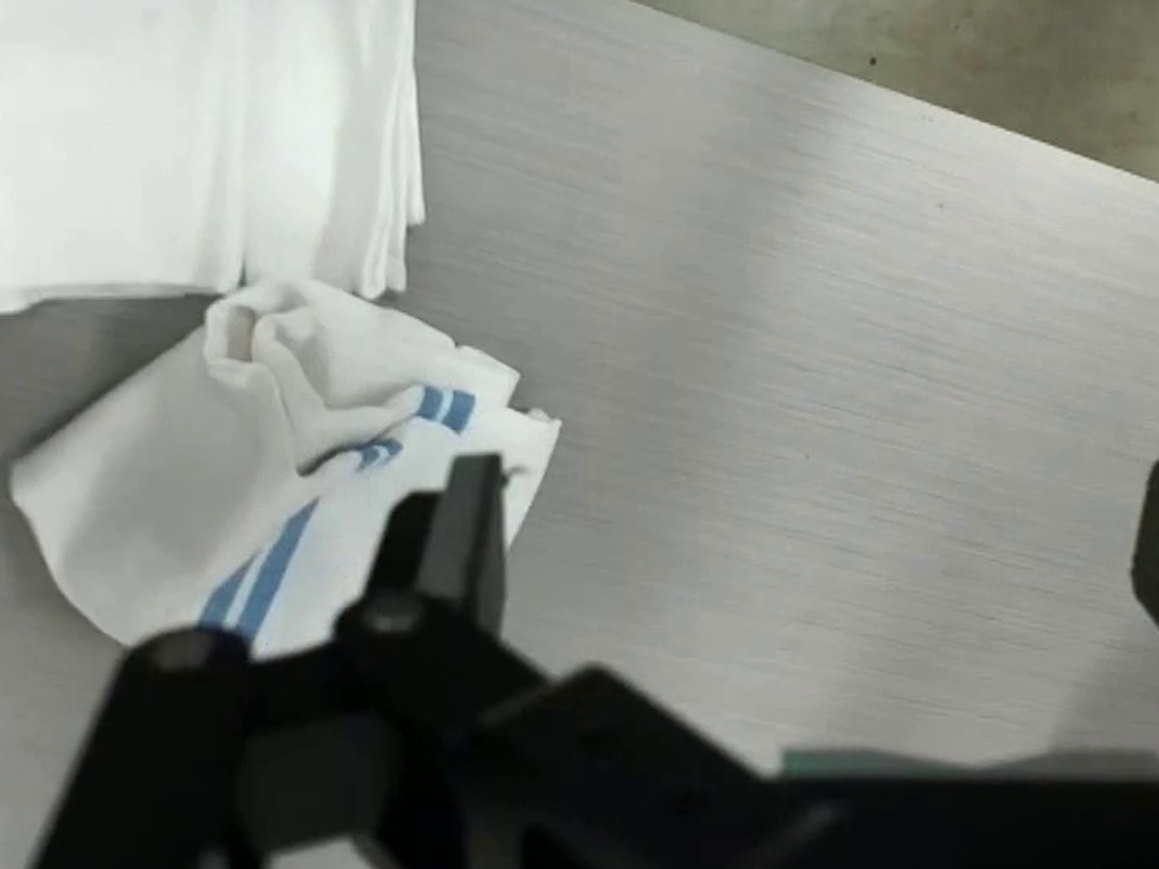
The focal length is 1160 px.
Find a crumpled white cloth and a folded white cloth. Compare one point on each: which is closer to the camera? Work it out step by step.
Crumpled white cloth: pixel (186, 479), depth ~ 46.8 cm
Folded white cloth: pixel (76, 97), depth ~ 40.6 cm
Depths: 40.6 < 46.8
Closer to the camera: folded white cloth
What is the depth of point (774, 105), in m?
0.473
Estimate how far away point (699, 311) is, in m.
0.490
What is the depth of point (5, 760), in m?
0.491
